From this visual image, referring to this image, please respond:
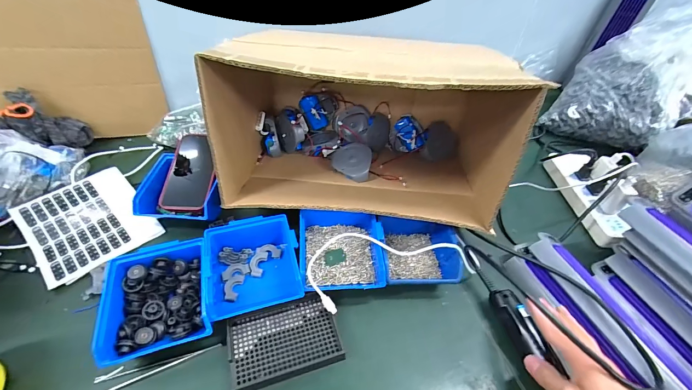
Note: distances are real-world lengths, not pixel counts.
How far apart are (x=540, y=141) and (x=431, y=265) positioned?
50.2cm

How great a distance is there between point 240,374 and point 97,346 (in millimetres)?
155

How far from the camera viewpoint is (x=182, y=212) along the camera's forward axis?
0.519 metres

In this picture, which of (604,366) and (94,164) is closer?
(604,366)

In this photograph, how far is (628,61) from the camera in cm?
72.7

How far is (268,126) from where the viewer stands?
0.597 meters

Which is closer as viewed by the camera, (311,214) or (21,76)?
(311,214)

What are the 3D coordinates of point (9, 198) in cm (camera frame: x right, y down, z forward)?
(-55.6, 0.6, 51.2)

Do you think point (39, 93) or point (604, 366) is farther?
point (39, 93)

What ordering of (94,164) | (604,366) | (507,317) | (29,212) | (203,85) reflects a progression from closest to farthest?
(604,366) < (203,85) < (507,317) < (29,212) < (94,164)

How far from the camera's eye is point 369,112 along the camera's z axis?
2.155 ft

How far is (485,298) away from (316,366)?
262mm

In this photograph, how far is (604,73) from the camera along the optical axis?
744 mm

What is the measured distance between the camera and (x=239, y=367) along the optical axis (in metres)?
0.368

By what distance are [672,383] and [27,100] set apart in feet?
3.421

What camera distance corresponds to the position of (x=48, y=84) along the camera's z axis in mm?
658

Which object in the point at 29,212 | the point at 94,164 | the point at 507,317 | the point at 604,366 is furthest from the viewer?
the point at 94,164

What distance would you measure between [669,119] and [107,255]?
1.099 metres

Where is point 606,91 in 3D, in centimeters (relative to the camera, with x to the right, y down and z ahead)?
(59.9, -23.8, 71.4)

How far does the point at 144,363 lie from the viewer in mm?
378

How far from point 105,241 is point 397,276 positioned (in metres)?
0.463

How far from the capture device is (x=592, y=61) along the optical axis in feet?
2.604

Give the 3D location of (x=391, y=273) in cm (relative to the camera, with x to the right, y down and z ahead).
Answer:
(7.0, 11.9, 47.2)
